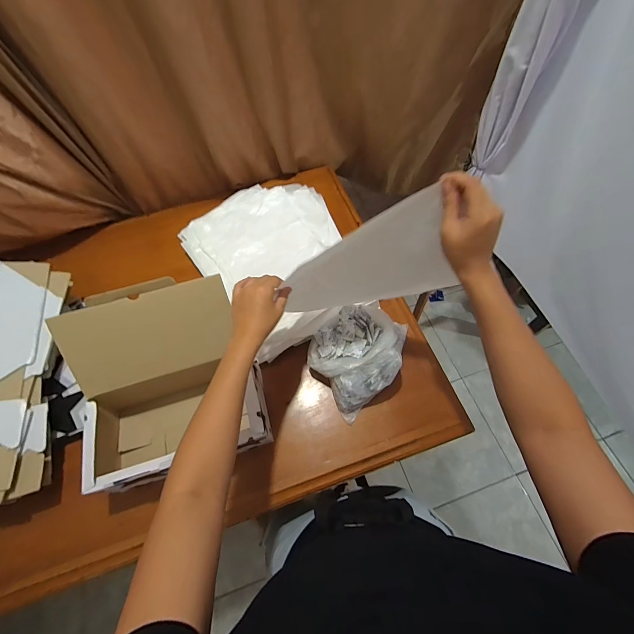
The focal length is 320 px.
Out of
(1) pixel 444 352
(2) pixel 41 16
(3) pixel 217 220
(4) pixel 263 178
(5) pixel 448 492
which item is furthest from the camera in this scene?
(1) pixel 444 352

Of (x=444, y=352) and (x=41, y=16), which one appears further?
(x=444, y=352)

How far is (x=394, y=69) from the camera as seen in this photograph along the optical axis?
64.7 cm

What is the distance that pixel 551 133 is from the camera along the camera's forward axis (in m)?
0.615

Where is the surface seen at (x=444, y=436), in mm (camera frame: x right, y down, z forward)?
(229, 215, 567)

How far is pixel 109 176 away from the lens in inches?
29.37

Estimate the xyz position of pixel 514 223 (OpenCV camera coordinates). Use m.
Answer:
(0.470, -0.223, 0.750)

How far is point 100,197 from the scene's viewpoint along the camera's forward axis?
30.36 inches

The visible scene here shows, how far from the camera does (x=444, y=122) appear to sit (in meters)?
0.764

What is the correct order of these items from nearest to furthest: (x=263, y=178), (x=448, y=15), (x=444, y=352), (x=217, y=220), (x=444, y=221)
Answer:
1. (x=444, y=221)
2. (x=448, y=15)
3. (x=217, y=220)
4. (x=263, y=178)
5. (x=444, y=352)

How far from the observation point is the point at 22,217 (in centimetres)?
69.9

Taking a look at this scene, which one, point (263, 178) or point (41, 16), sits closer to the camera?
point (41, 16)

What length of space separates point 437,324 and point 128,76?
1340 millimetres

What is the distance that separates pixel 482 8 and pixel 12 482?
43.89 inches

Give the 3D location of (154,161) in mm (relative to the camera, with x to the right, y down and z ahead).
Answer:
(-387, -369, 749)

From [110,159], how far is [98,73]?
17.0cm

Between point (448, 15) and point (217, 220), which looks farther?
point (217, 220)

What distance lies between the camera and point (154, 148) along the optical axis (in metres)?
0.720

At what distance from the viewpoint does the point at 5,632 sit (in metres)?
1.005

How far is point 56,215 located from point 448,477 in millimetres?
1467

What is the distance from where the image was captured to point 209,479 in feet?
1.068

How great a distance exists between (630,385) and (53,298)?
1137 millimetres

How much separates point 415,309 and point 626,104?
2.785ft
